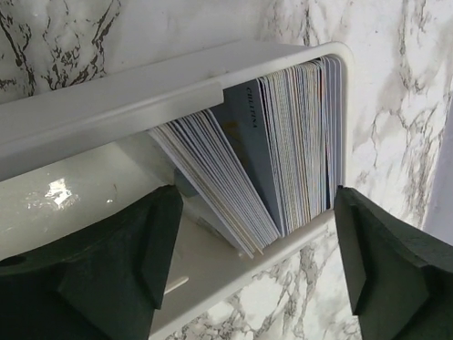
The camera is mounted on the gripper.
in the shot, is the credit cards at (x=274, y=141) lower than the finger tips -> no
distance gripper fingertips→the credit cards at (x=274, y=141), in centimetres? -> 2.4 centimetres
